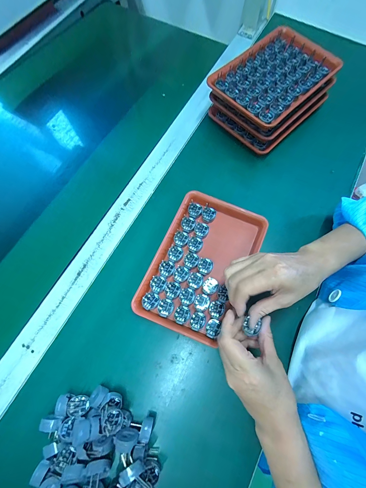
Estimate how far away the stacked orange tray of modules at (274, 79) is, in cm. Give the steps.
Edge pixels: (233, 109), (312, 41)
True span ≈ 19.3 cm
Apparent span = √((312 − 233)² + (109 − 41)²) = 104 px
Focal length ≈ 220 px
Depth = focal length × true span ÷ apparent span = 220 × 19.3 ÷ 104 = 40.8 cm
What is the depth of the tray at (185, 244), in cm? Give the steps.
Edge pixels: (227, 202), (170, 329)
True span ≈ 23.9 cm
Apparent span = √((227 − 170)² + (329 − 202)²) = 139 px
Depth = focal length × true span ÷ apparent span = 220 × 23.9 ÷ 139 = 37.8 cm
